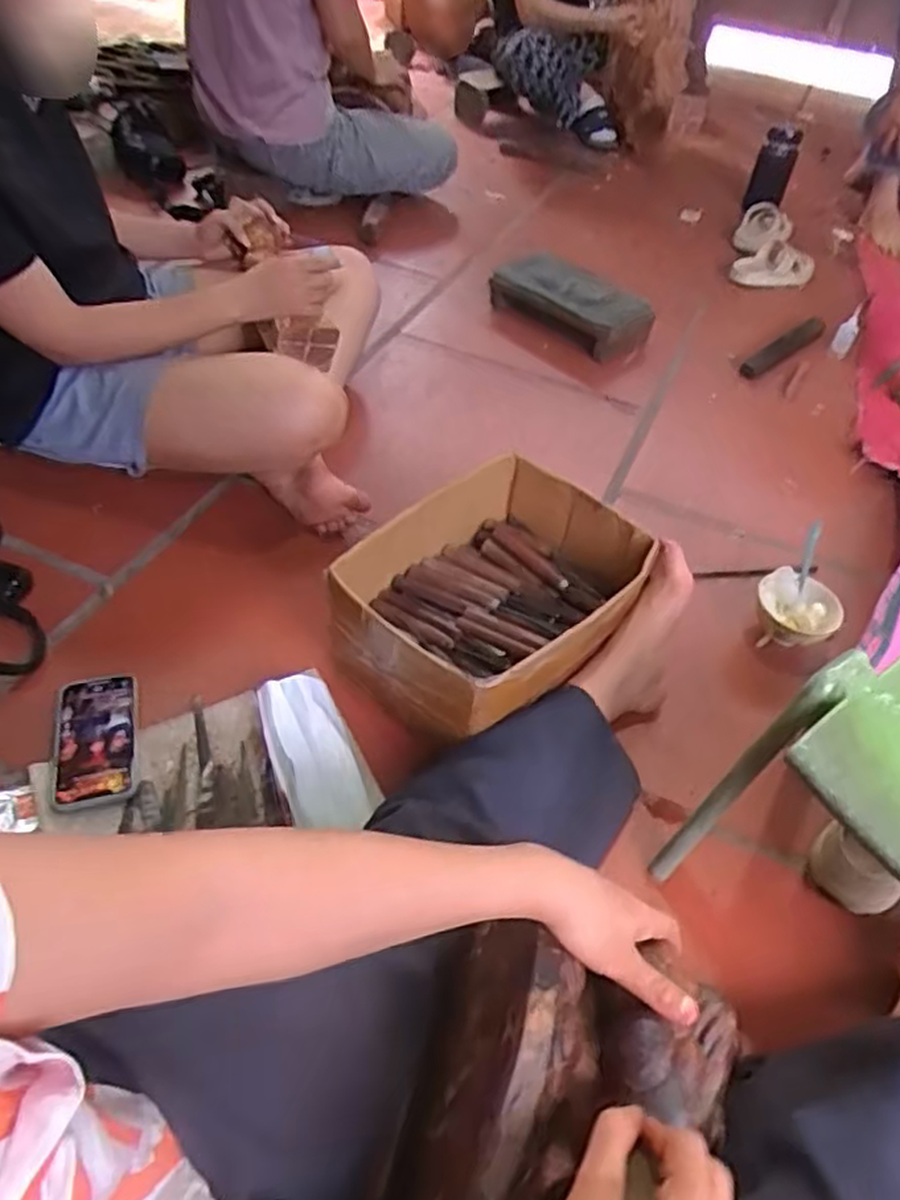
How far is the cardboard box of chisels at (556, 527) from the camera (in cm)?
88.3
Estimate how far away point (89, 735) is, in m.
0.807
